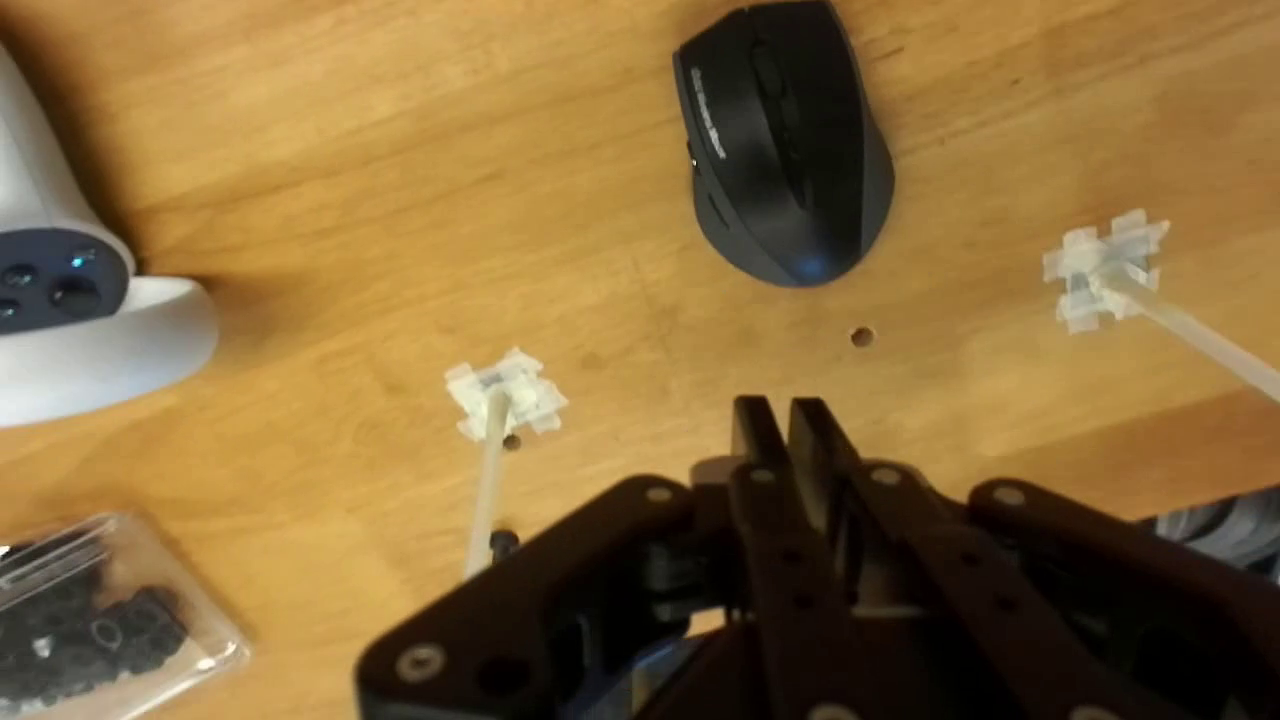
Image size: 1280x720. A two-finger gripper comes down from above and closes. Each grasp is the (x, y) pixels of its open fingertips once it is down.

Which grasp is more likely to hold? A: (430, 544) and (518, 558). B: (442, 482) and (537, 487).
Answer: B

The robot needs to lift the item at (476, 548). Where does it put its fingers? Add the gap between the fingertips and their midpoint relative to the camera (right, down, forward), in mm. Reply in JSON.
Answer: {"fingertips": [[459, 480], [519, 489]], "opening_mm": 27, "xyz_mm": [-69, 55, 333]}

